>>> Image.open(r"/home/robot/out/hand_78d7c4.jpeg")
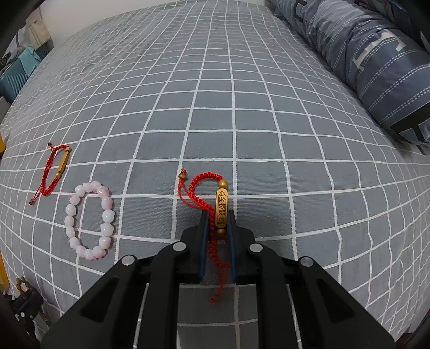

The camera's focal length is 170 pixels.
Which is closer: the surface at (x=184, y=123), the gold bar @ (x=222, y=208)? the gold bar @ (x=222, y=208)
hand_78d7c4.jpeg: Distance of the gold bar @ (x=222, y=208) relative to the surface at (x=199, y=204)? 0.021 m
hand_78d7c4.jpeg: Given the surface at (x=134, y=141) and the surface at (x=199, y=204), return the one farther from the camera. the surface at (x=134, y=141)
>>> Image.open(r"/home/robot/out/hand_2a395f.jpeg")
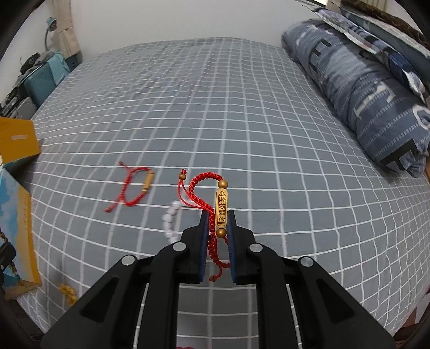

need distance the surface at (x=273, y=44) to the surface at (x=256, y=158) 0.898 m
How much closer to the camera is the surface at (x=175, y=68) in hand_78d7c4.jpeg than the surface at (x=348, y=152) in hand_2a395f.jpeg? 0.091 m
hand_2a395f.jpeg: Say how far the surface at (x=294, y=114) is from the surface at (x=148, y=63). 0.671 m
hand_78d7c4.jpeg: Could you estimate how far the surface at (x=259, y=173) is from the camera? 0.146 m
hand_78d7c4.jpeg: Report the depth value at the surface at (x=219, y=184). 0.129 m
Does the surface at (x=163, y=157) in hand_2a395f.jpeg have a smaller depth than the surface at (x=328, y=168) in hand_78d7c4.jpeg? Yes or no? no
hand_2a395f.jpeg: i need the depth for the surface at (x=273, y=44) 0.721 m
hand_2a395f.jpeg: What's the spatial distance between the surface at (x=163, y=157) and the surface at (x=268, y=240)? 0.220 m
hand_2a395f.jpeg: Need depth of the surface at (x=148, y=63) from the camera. 0.591 m
